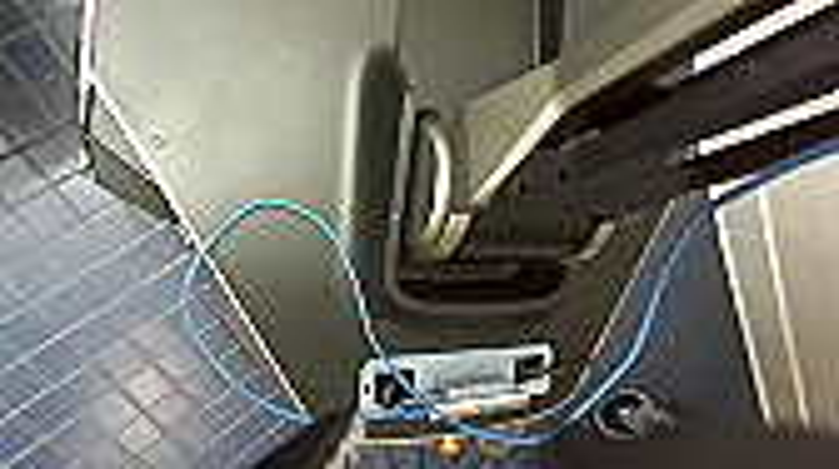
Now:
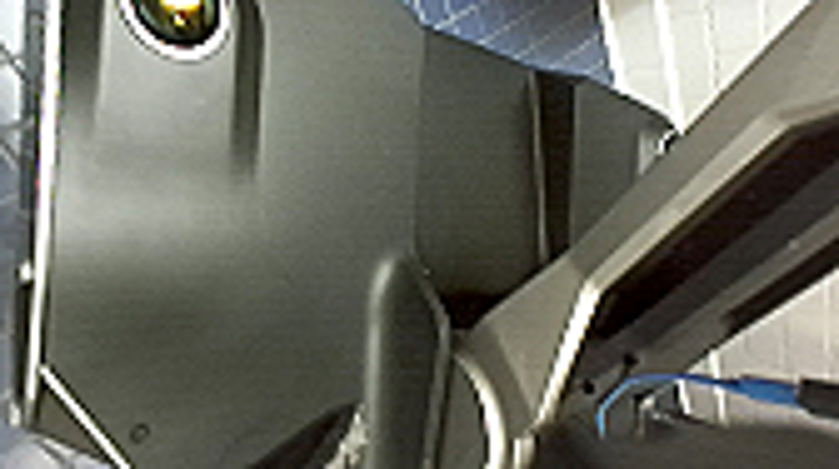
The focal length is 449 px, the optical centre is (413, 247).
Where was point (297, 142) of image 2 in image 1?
out of view
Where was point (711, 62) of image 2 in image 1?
out of view
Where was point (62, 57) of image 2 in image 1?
out of view
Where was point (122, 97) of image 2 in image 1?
out of view
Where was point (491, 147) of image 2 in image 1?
out of view
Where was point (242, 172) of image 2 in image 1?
out of view
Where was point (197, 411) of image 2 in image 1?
[202, 138]
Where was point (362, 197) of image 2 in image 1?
out of view
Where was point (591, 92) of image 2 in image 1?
out of view
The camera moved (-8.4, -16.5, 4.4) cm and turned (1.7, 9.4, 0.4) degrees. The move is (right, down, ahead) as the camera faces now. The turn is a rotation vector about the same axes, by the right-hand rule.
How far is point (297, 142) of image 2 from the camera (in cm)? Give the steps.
Match in image 1: out of view, so can't triangulate
Depth ≈ 29.4 cm
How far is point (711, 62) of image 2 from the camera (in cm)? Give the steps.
Match in image 1: out of view, so can't triangulate
Depth ≈ 80.2 cm
